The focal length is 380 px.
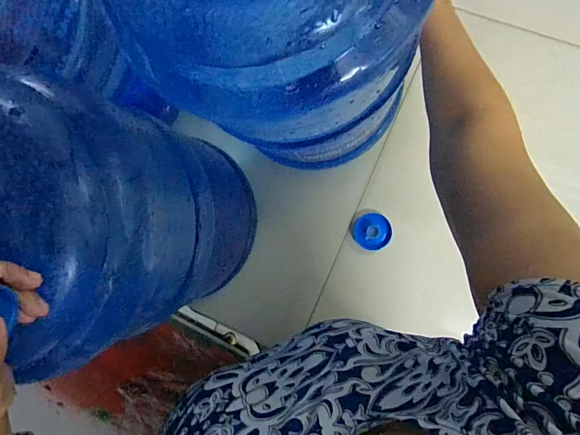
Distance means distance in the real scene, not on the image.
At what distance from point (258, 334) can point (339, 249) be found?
191 mm

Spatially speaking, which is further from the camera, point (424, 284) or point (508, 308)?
point (424, 284)

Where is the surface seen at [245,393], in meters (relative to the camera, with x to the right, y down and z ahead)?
(-0.034, 0.138, 0.299)

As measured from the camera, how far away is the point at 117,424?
2.887ft

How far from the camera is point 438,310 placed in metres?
0.53

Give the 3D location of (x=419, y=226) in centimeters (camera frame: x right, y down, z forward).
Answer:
(19.1, 1.4, 55.2)

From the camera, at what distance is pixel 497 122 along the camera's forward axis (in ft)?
1.15

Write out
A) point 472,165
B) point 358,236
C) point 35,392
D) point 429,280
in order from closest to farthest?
point 472,165, point 429,280, point 358,236, point 35,392

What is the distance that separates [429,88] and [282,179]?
276 millimetres

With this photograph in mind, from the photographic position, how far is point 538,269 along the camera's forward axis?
0.935ft

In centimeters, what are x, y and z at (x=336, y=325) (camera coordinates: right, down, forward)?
(4.3, 10.0, 34.9)

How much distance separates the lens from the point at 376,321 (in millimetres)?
577

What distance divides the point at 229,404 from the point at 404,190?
1.310 ft

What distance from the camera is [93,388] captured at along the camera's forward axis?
3.134ft

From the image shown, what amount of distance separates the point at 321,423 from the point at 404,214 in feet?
1.25

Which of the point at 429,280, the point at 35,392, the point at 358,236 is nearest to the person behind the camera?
the point at 429,280

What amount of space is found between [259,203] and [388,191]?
0.684ft

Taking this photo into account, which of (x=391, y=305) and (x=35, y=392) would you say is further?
(x=35, y=392)

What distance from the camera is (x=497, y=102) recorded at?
35.7 centimetres

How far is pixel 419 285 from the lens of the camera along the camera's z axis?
1.806 feet

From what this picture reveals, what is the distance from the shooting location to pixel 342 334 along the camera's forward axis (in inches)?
12.97

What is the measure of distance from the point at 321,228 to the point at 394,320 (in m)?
0.18
